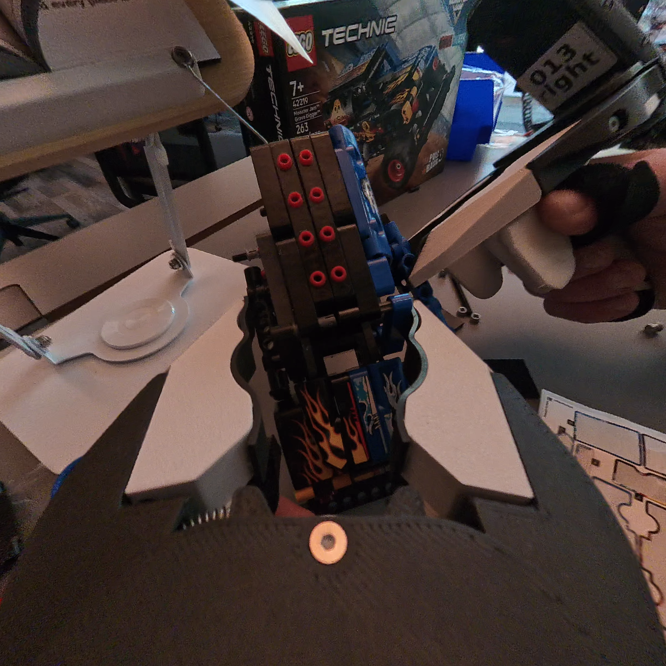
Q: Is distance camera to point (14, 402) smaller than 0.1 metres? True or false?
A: false
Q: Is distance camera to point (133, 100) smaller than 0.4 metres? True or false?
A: true
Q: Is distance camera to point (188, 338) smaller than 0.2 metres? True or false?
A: false
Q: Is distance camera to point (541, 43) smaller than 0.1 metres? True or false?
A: false
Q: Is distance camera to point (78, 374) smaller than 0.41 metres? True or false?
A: true
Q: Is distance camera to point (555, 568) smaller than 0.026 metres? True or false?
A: false
